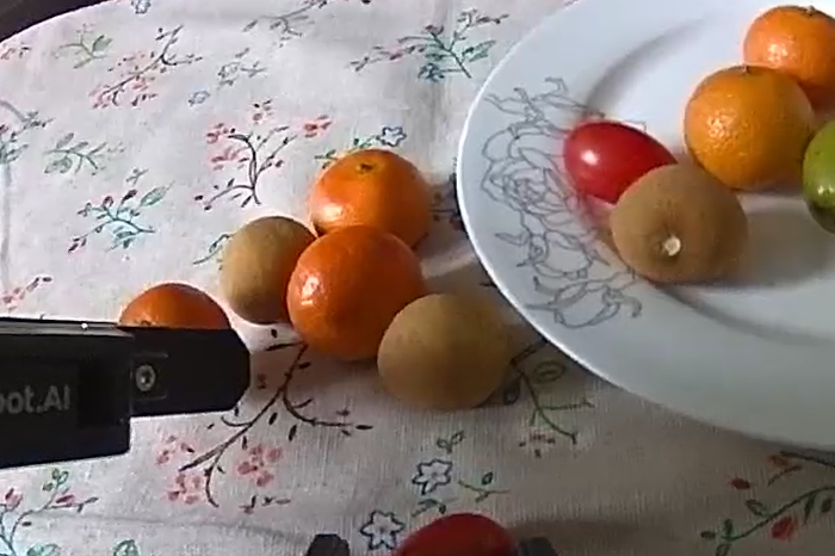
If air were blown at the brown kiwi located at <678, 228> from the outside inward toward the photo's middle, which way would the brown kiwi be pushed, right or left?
left
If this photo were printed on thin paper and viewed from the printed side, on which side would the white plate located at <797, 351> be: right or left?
right
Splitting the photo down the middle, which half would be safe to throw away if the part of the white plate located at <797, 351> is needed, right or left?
left
